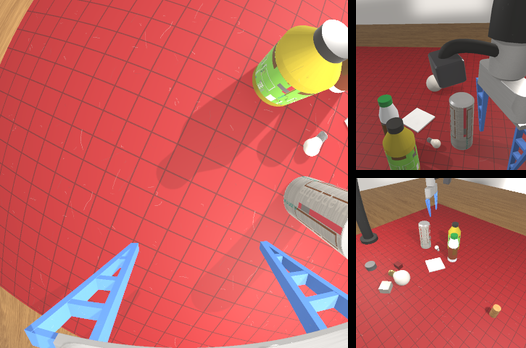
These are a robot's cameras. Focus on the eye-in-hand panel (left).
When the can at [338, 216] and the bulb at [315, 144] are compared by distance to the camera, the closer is the can.
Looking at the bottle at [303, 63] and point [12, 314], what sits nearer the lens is the bottle at [303, 63].
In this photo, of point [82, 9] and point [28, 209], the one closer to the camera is point [82, 9].
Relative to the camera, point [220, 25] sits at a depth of 24.3 cm.
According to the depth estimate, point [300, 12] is 23.0 cm from the camera.
